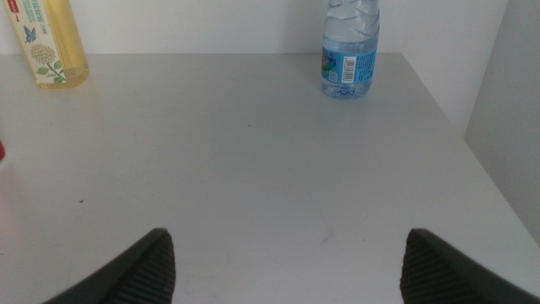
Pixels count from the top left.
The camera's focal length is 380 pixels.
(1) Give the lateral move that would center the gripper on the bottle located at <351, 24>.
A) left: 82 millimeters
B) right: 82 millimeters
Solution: B
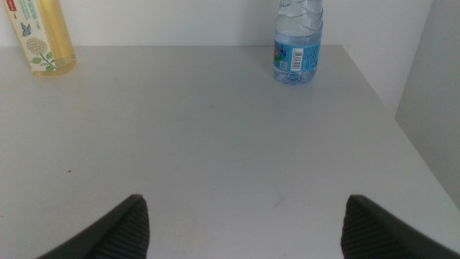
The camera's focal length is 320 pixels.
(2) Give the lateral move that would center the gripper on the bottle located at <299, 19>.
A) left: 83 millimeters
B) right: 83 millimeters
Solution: B
